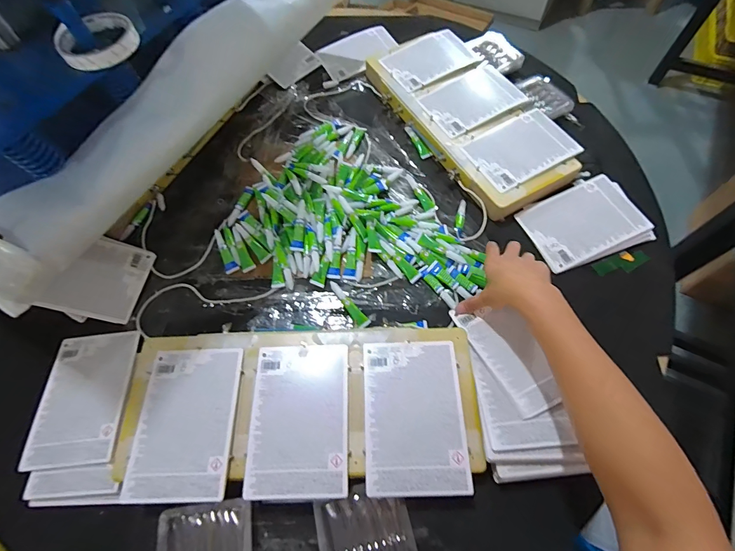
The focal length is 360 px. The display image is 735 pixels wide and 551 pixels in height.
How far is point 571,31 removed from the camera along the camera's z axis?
6.698 feet

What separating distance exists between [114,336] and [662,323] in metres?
0.77

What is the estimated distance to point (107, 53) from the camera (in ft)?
1.37

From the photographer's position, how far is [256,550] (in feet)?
1.33

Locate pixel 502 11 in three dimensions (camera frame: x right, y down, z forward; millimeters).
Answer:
(764, -1496, 2035)

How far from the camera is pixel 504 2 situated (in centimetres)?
200.2

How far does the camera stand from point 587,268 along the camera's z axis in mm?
543

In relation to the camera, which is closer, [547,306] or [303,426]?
[547,306]

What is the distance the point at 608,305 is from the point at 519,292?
215 millimetres

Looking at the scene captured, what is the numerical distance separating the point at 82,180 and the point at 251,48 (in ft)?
0.96

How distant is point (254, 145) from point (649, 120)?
196.4cm

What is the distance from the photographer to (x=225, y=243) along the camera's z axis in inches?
22.36

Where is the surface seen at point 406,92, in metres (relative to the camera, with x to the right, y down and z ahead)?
(0.072, -0.339, 0.668)

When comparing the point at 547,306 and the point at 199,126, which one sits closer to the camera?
the point at 547,306

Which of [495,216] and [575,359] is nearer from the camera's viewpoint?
[575,359]

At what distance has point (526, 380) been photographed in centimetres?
42.7

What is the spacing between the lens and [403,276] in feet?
1.78

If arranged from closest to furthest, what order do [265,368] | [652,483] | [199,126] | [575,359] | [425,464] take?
[652,483]
[575,359]
[425,464]
[265,368]
[199,126]

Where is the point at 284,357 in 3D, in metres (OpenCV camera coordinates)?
(-0.107, 0.105, 0.461)

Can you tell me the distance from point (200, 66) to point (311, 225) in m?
0.26

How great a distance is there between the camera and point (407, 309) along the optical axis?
0.53 m

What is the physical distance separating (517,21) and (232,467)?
2.53 m

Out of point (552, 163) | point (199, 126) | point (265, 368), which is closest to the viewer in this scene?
point (265, 368)
